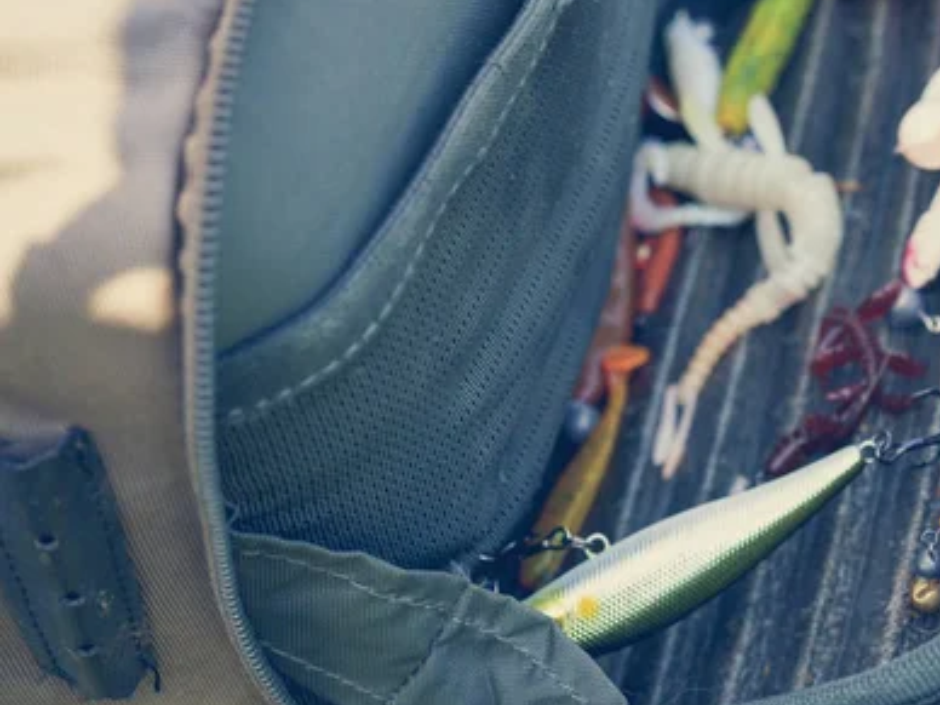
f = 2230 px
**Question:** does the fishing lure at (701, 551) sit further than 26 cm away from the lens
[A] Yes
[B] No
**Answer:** [A]

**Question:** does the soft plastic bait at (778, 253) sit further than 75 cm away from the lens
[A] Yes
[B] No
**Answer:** [B]

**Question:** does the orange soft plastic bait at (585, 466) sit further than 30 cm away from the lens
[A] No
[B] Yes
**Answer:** [B]

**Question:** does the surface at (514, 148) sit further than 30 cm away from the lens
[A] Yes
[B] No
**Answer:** [A]

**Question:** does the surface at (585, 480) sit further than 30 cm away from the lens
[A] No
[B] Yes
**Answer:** [B]

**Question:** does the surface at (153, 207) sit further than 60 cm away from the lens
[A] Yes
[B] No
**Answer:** [B]

